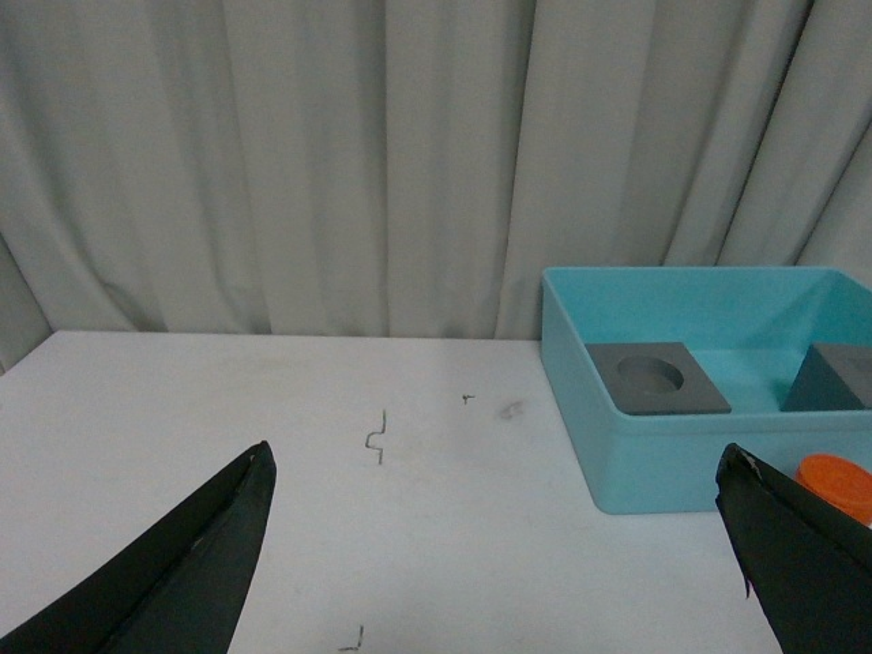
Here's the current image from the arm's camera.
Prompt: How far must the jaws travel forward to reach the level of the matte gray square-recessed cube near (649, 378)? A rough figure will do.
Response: 282 mm ahead.

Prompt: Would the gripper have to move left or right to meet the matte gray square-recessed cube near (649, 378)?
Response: Should be right.

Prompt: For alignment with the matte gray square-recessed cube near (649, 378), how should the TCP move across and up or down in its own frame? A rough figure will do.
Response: It's 163 mm right and 178 mm down in the gripper's frame.

